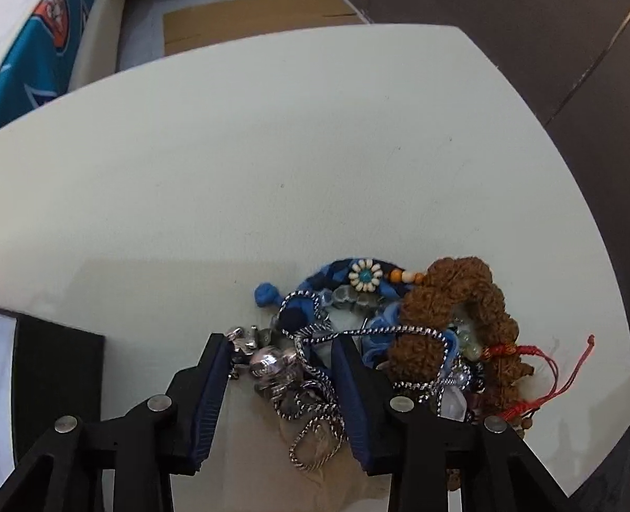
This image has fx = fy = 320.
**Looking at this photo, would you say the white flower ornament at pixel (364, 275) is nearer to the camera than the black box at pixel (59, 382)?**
No.

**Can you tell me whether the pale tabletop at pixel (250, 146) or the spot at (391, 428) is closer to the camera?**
The spot at (391, 428).

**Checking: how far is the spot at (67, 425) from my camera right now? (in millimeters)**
56 millimeters.

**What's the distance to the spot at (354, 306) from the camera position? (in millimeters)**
137 millimeters.

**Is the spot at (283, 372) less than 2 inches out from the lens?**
No.

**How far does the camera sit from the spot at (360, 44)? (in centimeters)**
19.9 centimeters.

